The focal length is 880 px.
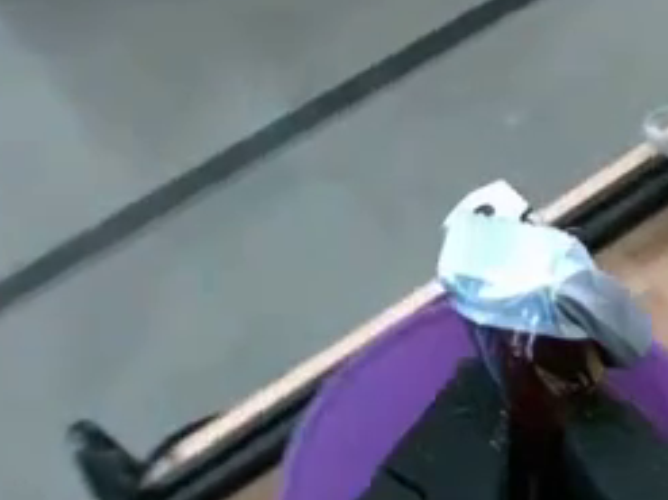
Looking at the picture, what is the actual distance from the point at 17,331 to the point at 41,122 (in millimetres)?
570

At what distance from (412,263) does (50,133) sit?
974 mm

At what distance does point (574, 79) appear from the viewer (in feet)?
5.39

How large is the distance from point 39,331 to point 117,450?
1.34 m

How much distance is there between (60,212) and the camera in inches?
74.20

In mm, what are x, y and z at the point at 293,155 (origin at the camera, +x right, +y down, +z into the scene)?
(-75, -188, 1765)

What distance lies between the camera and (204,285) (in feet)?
5.39

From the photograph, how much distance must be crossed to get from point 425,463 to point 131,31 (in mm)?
2223

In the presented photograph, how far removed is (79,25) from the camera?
225.4 cm

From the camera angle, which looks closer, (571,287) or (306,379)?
(571,287)

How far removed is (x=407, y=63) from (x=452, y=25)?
0.14 meters

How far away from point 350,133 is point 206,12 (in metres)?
0.60

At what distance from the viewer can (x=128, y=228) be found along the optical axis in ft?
5.89

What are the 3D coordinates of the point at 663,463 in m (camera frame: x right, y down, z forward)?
(0.029, 0.019, 0.074)

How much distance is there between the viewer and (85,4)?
230.0 centimetres

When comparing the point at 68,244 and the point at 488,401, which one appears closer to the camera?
the point at 488,401

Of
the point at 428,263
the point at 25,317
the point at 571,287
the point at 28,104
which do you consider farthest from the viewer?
the point at 28,104

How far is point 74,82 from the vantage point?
2130 mm

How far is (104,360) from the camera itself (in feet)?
5.30

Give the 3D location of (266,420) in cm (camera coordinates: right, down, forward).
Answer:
(-3.1, 8.2, 43.1)

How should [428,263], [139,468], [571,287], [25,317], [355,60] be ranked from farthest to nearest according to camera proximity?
[355,60] > [25,317] > [428,263] > [139,468] > [571,287]

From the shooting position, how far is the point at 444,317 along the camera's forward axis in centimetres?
31.8

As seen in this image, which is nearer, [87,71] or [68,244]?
[68,244]
